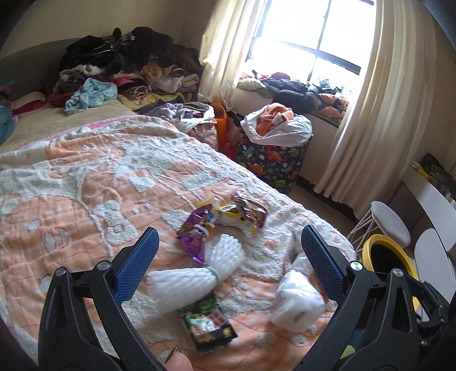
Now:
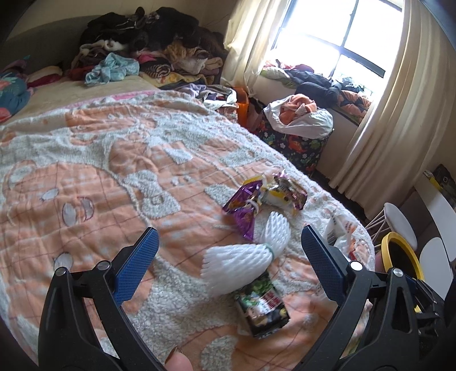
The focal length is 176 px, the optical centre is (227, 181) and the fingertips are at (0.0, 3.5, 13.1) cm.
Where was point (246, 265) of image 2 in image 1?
[183, 287]
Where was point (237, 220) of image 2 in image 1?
[185, 244]
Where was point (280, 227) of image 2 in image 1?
[228, 249]
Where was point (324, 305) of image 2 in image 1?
[281, 324]
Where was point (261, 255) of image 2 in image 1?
[200, 278]
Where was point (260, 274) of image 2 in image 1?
[203, 295]
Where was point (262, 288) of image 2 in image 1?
[209, 308]
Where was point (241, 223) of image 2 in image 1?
[190, 247]
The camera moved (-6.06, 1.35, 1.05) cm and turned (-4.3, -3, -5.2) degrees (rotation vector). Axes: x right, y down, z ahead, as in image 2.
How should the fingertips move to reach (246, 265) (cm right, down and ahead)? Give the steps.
Match in image 1: (183, 287)
Lens distortion: too large to triangulate
Depth by eye ≈ 14.4 cm
Right of the camera ≈ 1.6 cm
Down from the camera ≈ 7.4 cm
Offset = (right, down, depth) - fingertips = (1.6, 7.4, 14.4) - (0.0, 3.5, 13.1) = (1.6, 3.9, 1.3) cm
Between the fingers? no
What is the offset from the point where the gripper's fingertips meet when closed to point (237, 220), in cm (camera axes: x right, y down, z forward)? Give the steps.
Match in image 1: (185, 244)
Lens distortion: too large to triangulate
Depth by eye ≈ 20.5 cm
Right of the camera = (x - centre x) · depth / focal length = (237 - 227) · 20.5 / 176 = 1.2 cm
Down from the camera = (y - centre y) · depth / focal length = (220 - 181) · 20.5 / 176 = 4.5 cm
Offset = (right, down, depth) - fingertips = (1.2, 4.5, 20.5) - (0.0, 3.5, 13.1) = (1.2, 1.0, 7.4) cm
Between the fingers? no
